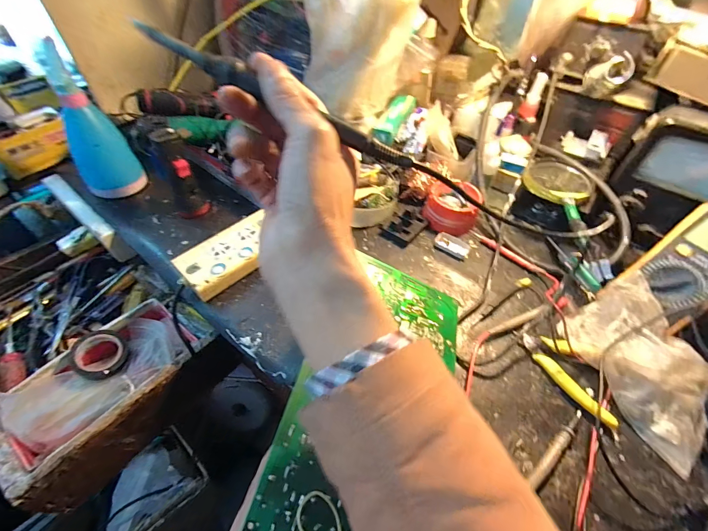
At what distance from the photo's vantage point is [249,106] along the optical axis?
0.704 feet

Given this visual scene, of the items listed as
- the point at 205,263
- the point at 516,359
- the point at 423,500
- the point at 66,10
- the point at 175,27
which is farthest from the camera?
the point at 175,27

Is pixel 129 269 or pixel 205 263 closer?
pixel 205 263

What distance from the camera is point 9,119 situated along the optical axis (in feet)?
1.752

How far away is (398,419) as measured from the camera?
0.515 ft

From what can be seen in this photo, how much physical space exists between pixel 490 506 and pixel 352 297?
0.374 ft

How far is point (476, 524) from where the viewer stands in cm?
14.2

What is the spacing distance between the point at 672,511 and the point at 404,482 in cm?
32.9

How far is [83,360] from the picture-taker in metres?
0.441

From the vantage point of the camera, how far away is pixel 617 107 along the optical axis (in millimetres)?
545

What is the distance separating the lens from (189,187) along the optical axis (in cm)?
48.3

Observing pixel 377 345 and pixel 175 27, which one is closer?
pixel 377 345

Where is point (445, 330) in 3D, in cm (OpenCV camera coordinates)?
(10.4, 7.4, 37.2)

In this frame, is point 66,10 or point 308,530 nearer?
point 308,530

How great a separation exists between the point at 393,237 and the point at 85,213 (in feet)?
1.555

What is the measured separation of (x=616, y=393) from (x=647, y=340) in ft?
0.214

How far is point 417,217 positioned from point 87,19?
23.30 inches

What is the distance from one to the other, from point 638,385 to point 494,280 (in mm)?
189

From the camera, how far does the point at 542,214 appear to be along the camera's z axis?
1.776 ft

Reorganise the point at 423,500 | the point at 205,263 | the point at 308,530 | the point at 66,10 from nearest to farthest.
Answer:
the point at 423,500
the point at 308,530
the point at 205,263
the point at 66,10

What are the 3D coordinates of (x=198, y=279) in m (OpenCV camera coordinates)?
(-0.195, 0.017, 0.412)

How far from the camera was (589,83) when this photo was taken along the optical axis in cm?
53.2

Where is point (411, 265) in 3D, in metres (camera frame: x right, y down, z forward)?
(0.082, 0.000, 0.469)
